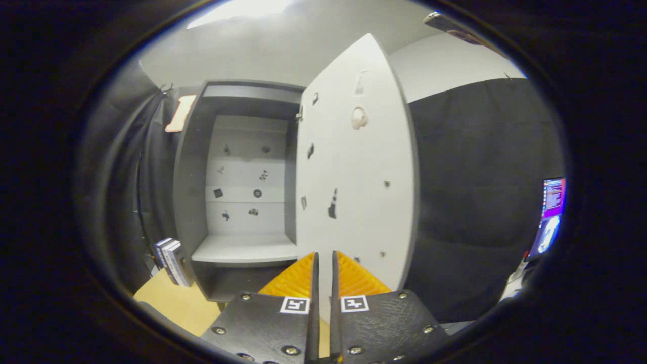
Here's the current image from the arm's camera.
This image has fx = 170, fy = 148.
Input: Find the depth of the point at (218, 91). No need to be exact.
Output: About 33 cm.
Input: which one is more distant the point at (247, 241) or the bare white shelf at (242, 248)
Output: The point at (247, 241).
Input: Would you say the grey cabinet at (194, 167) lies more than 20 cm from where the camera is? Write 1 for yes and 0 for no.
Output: 1
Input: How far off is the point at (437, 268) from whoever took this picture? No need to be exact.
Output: About 72 cm.
